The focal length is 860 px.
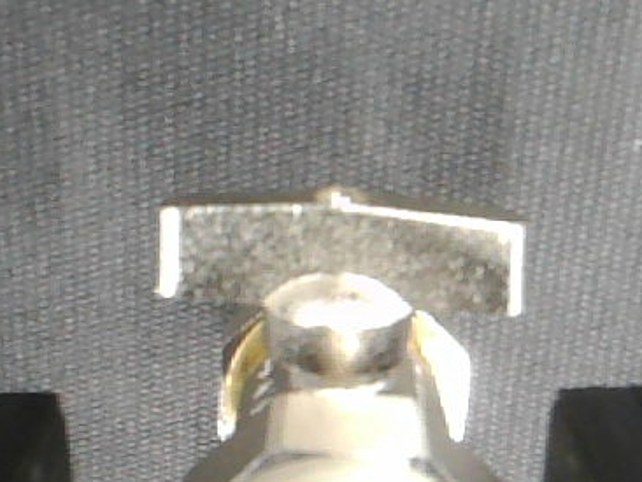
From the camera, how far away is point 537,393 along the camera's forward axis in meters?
0.159

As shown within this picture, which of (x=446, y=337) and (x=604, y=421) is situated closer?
(x=604, y=421)

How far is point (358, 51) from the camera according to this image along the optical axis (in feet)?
0.464

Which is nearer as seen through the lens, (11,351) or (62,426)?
(62,426)

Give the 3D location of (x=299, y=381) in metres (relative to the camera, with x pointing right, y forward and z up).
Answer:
(-0.002, 0.099, -0.016)

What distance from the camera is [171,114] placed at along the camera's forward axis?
0.143 meters

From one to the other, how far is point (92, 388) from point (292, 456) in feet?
0.260

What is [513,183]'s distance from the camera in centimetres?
14.9

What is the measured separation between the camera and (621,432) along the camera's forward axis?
0.314ft

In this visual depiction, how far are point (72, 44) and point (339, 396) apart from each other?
3.08 inches

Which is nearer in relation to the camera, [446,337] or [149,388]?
[446,337]

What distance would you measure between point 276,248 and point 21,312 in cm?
6.5

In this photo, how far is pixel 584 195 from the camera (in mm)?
147

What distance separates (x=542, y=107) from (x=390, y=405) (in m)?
0.068

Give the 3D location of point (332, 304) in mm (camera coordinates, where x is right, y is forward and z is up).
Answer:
(1, 103, -7)

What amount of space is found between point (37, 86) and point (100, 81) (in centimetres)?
1.1

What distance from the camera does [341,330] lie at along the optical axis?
0.100m

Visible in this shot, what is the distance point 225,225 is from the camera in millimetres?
113

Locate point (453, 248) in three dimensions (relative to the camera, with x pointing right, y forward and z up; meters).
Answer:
(0.017, 0.112, -0.001)

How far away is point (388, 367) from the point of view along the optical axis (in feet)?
0.334

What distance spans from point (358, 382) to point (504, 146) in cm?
6.3

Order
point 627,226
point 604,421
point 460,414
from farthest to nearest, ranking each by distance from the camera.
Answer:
point 627,226, point 460,414, point 604,421

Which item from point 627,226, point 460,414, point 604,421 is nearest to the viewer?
point 604,421
